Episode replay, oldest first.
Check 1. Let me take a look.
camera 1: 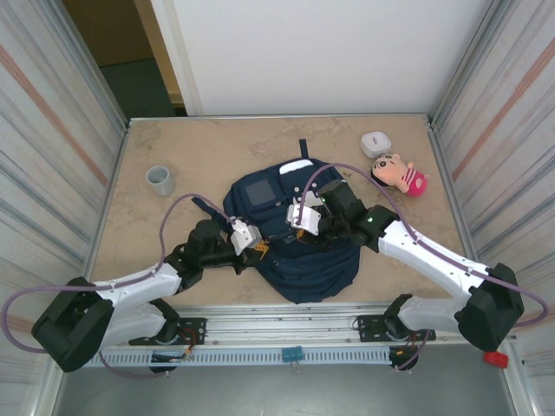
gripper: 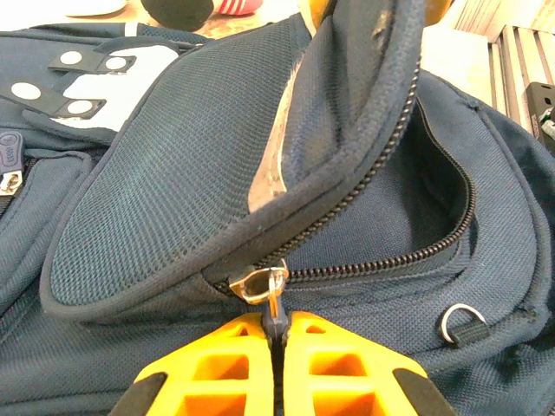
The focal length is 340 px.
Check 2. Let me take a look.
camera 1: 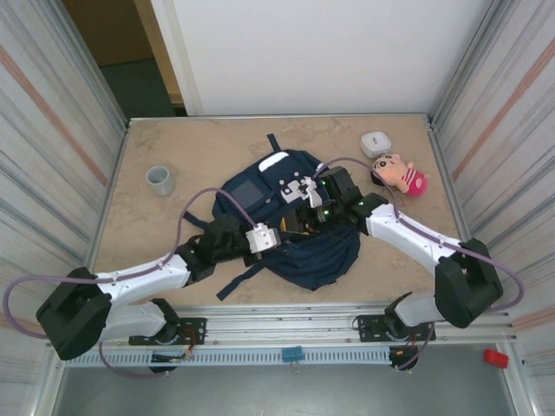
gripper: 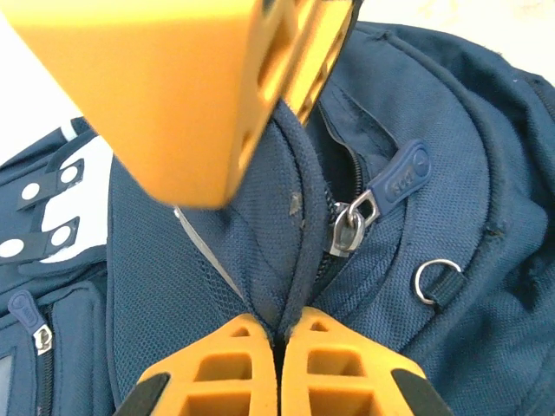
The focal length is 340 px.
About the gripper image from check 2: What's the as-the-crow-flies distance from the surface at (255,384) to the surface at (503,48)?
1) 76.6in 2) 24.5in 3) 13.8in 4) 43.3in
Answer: 3
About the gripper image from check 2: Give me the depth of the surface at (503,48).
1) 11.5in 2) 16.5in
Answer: 1
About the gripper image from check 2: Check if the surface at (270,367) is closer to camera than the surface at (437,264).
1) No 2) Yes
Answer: 2
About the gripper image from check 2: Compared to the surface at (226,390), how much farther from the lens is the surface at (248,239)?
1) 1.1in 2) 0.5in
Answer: 1
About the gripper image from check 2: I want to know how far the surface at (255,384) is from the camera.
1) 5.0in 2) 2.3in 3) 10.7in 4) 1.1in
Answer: 2
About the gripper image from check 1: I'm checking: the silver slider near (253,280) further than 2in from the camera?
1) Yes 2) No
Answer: 1
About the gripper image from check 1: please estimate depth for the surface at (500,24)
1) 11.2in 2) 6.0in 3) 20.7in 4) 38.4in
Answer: 3
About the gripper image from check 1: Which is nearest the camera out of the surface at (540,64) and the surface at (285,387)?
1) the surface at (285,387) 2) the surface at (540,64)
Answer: 1
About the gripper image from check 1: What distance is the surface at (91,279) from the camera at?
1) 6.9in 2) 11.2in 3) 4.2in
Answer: 3
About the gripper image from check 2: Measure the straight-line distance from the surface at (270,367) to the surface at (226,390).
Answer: 0.4in
